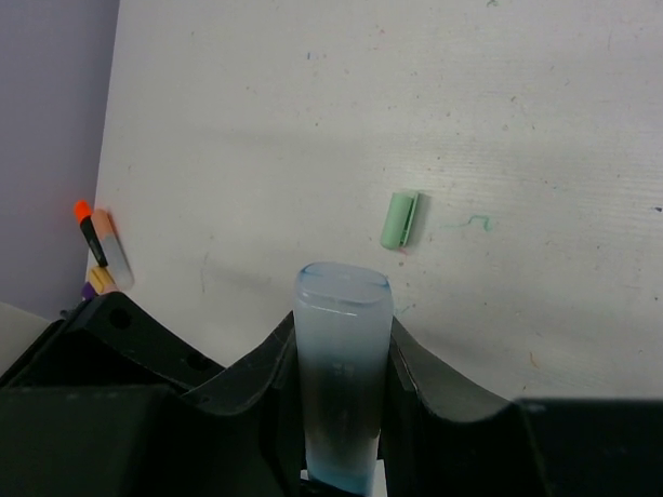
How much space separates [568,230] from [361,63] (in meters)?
0.204

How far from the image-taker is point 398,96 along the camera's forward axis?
32.1 cm

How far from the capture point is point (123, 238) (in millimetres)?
556

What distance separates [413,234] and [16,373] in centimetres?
24.0

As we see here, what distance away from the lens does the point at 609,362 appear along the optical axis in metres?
0.231

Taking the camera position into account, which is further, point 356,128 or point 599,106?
point 356,128

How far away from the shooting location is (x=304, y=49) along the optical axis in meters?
0.381

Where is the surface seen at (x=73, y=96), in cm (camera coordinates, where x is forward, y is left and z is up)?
(59.7, 35.6, 21.0)

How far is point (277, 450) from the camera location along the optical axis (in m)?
0.074

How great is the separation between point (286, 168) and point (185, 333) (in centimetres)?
21.9

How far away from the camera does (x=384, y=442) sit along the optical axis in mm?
110

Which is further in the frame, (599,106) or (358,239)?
(358,239)

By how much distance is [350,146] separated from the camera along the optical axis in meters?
0.345

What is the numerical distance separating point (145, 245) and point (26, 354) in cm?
40.5

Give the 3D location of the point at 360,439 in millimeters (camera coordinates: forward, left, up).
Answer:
(118, -8, -54)

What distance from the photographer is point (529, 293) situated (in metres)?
0.259

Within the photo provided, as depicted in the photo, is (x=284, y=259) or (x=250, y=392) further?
(x=284, y=259)

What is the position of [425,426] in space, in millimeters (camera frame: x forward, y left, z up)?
(60, -13, -25)

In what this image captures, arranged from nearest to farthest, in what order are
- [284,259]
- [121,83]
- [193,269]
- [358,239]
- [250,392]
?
[250,392]
[358,239]
[284,259]
[193,269]
[121,83]

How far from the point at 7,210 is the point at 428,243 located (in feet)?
1.826

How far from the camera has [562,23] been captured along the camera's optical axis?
25.4 centimetres

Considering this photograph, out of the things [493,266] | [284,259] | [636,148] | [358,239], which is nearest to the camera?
[636,148]

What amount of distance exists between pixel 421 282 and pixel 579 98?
0.151 metres
